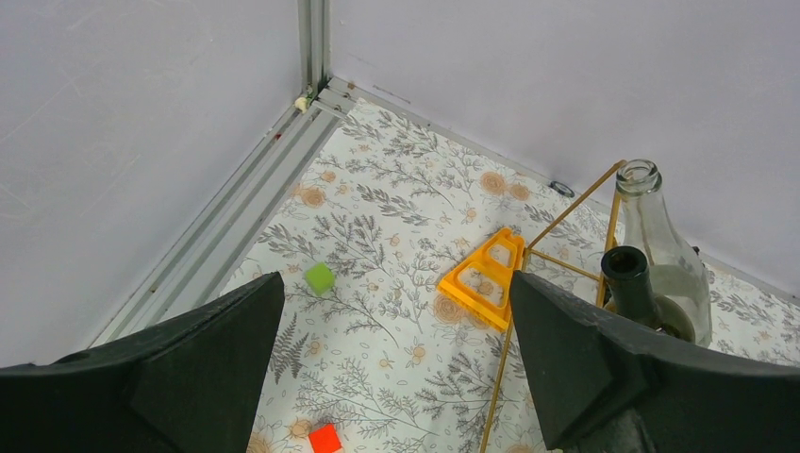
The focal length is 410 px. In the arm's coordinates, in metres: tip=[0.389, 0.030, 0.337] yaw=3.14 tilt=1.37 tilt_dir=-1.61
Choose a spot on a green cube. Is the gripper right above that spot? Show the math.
Green cube: at (318, 274)
Spot straight below the gripper: (343, 389)
Offset right in the image: about -0.037 m
Offset up in the image: about 0.120 m
Image right, in the arm's axes = (cos(yaw), sin(yaw)) = (cos(3.14), sin(3.14)) = (-1.000, 0.002)
Image up, in the arm's axes = (-sin(yaw), cos(yaw)) = (-0.002, -1.000)
Move = offset right * image right + offset up * image up = -0.037 * (-1.000, 0.002) + 0.120 * (-0.002, -1.000) = (0.037, -0.120) m
Target = tip + move = (0.389, 0.030) + (0.037, -0.120) = (0.426, -0.090) m
Length of the move = sqrt(0.037^2 + (-0.120)^2) = 0.126 m
Lined up (within 0.02 m)? 0.126 >= 0.02, so no
